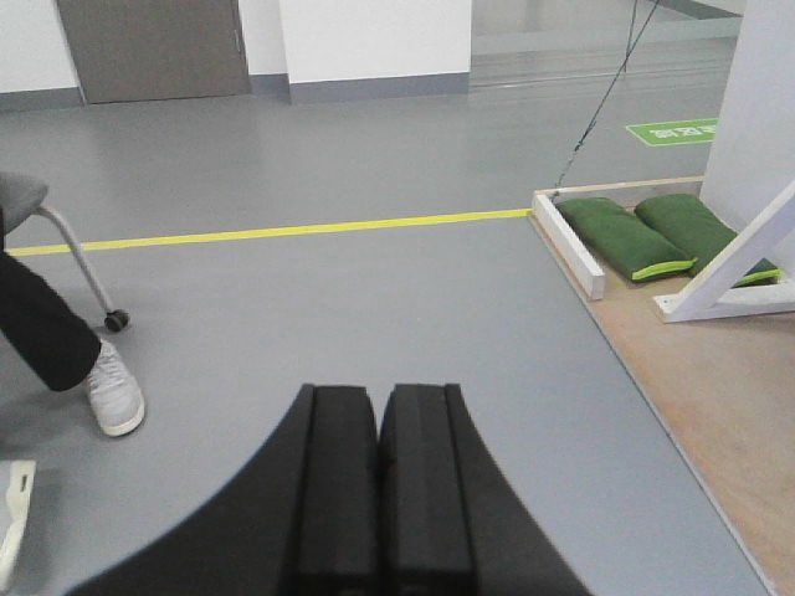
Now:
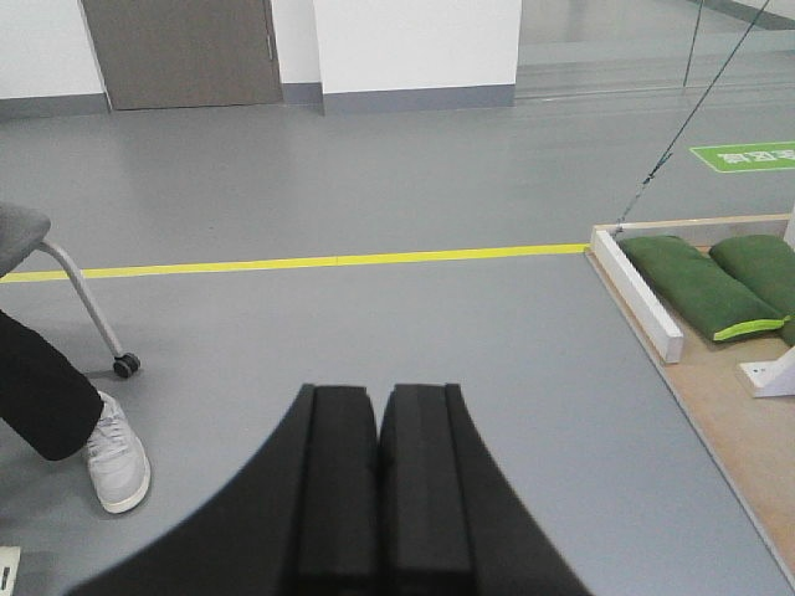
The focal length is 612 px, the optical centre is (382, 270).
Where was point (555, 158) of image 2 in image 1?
[505, 137]
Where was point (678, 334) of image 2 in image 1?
[601, 274]
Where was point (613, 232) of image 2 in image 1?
[550, 196]
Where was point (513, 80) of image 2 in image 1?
[467, 69]
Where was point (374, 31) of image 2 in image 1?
[336, 24]
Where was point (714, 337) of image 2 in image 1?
[633, 276]
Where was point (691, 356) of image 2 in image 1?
[613, 294]
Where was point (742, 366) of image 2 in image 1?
[654, 299]
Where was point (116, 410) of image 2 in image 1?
[112, 350]
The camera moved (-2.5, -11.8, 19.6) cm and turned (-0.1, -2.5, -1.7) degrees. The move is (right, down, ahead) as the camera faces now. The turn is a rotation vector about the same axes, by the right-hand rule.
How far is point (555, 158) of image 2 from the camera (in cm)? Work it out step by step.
Same point in image 1: (505, 137)
Lens distortion: small
Corrected for the turn = (505, 137) rotated by (0.1, 2.5, 1.7) degrees = (537, 139)
Shift in y = 139 - 158 = -19 px
Pixels from centre = 139 - 270 = -131 px
Depth = (focal length * move down - pixels from centre * move ahead) / shift = (612 * (-11.8) - (-131) * 19.6) / (-19) = (-7221.6 - (-2567.6)) / (-19) = -4654 / (-19) = 244.9 cm
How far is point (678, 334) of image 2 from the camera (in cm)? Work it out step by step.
Same point in image 1: (601, 274)
Lens distortion: small
Corrected for the turn = (601, 274) rotated by (0.1, 2.5, 1.7) degrees = (631, 280)
Shift in y = 280 - 334 = -54 px
Pixels from centre = 280 - 270 = 10 px
Depth = (focal length * move down - pixels from centre * move ahead) / shift = (612 * (-11.8) - 10 * 19.6) / (-54) = (-7221.6 - 196) / (-54) = -7417.6 / (-54) = 137.4 cm
